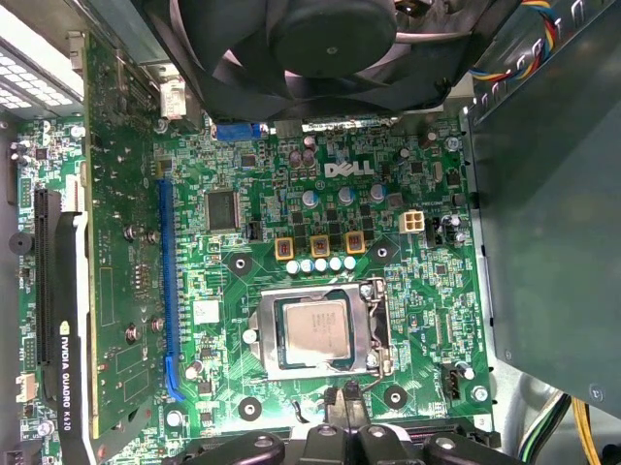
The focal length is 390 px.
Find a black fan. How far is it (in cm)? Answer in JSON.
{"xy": [310, 39], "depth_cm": 10.7}
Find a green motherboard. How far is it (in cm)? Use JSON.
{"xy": [407, 280], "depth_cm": 20.2}
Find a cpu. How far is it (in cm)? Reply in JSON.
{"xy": [312, 332], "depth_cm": 19.4}
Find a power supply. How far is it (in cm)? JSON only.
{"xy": [553, 194], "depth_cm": 14.9}
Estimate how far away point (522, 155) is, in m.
0.168
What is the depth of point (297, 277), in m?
0.201
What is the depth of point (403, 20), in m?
0.144
